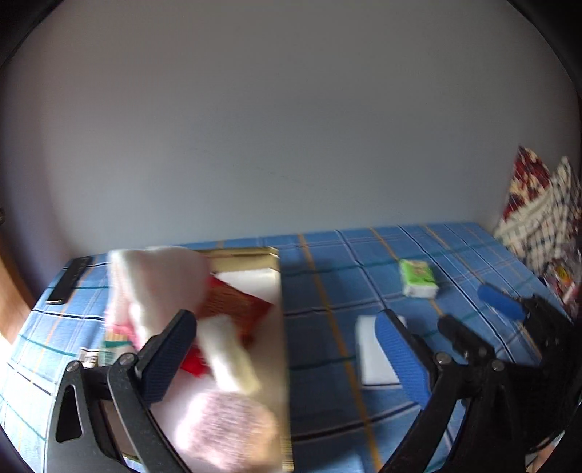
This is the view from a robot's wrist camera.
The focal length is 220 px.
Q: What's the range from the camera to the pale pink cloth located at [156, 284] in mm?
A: 174
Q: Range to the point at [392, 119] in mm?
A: 330
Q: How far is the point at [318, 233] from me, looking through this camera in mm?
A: 432
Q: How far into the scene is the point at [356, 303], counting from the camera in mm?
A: 287
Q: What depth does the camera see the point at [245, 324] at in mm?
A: 214
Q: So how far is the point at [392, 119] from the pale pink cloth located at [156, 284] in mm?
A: 446
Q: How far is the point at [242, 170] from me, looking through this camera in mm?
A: 363
